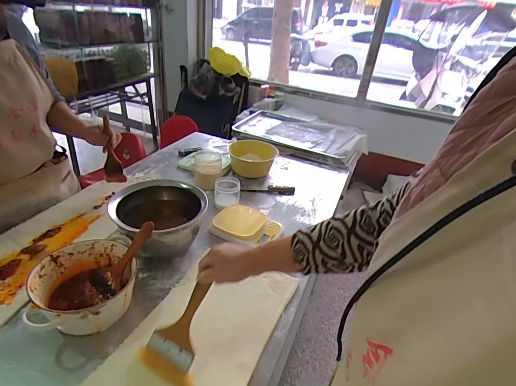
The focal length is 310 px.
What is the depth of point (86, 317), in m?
0.60
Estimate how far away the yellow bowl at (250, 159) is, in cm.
128.0
